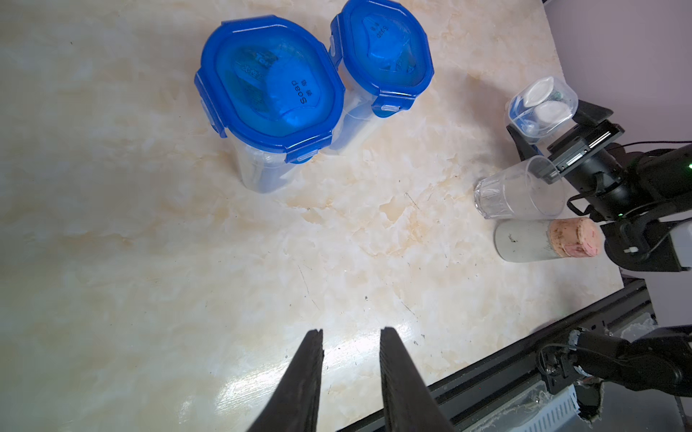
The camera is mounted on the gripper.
<question>What's the left-right, up-down, front-back correction to get the jaws on the toiletry kit @ (x=539, y=94)? A rough figure will do. Use a full sentence.</question>
<answer>Seen from the gripper's frame, the fingertips reach the toiletry kit @ (x=539, y=94) by moving 0.25 meters right, 0.07 meters up and 0.28 meters forward.</answer>
